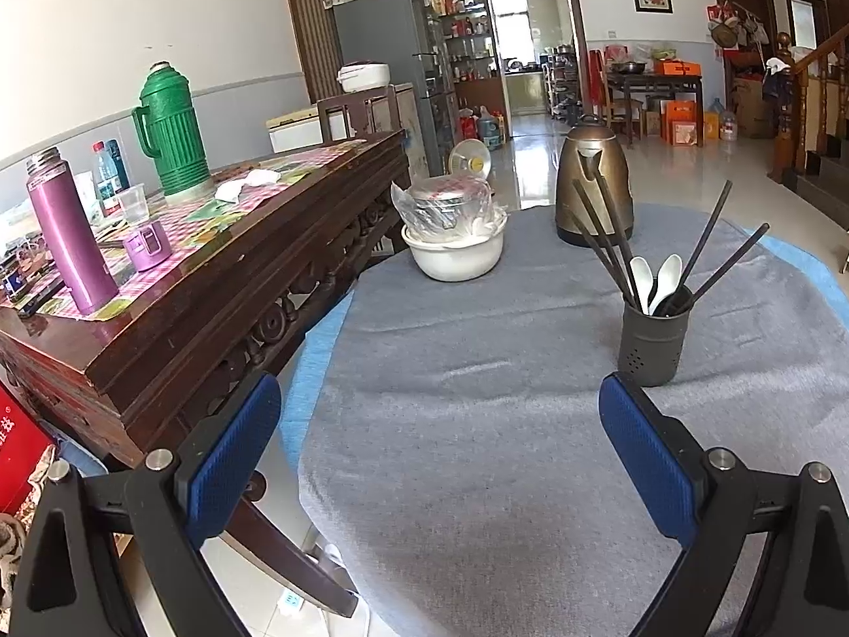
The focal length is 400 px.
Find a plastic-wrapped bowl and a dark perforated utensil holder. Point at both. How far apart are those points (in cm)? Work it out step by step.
Plastic-wrapped bowl: at (461, 260), depth ≈ 64.1 cm
Dark perforated utensil holder: at (650, 345), depth ≈ 36.6 cm
Gap in the image plane ≈ 20.2 cm
Depth gap = 64.1 - 36.6 = 27.5 cm
Distance = √(gap in the image plane² + depth gap²) = √(20.2² + 27.5²) = 34.1 cm
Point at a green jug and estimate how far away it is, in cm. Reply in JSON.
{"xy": [167, 124], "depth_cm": 68.3}
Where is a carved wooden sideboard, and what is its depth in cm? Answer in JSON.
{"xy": [130, 381], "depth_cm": 29.3}
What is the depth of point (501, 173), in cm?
330.6
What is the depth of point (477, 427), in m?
0.397
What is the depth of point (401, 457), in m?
0.376
